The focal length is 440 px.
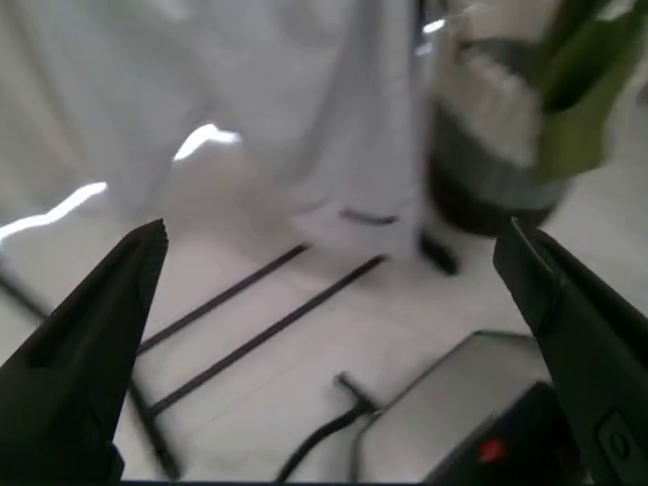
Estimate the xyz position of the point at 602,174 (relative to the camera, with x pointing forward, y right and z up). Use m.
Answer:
(1.186, 0.726, 0.178)

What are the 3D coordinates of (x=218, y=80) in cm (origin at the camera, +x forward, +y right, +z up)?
(52.1, -12.8, 19.6)

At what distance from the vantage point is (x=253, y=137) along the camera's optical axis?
0.578 meters

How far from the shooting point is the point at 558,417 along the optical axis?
590 mm

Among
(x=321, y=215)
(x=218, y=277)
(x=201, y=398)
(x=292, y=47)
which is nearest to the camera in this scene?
(x=292, y=47)

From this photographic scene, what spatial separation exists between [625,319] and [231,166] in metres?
1.203

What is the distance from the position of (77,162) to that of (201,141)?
14.18 inches

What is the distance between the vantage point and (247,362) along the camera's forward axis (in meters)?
0.913

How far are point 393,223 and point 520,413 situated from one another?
1.025 ft

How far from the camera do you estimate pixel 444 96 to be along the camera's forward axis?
0.873 meters

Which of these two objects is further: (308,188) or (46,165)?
(46,165)

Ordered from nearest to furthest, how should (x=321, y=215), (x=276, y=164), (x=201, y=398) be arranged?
(x=276, y=164) < (x=321, y=215) < (x=201, y=398)

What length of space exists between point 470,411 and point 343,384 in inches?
12.81

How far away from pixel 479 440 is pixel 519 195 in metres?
0.514

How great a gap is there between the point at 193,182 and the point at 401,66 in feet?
2.870

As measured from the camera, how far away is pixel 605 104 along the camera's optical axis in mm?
608

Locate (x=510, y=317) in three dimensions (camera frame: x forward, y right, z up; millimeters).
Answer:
(948, 392, -158)

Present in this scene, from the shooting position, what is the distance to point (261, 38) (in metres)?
0.480

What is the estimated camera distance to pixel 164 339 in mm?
951

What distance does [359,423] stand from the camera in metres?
0.837

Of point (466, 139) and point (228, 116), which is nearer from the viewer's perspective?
point (228, 116)

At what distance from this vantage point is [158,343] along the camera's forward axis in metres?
0.945
